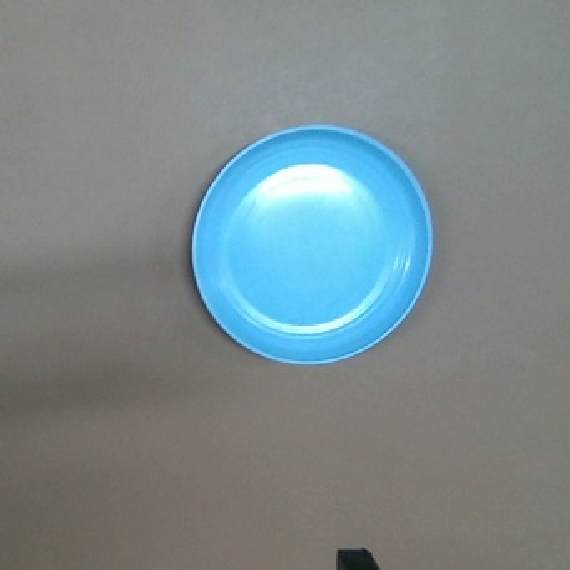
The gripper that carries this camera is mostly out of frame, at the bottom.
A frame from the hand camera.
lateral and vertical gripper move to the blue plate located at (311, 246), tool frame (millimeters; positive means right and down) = [116, -81]
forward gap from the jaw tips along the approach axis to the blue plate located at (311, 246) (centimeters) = 39.2
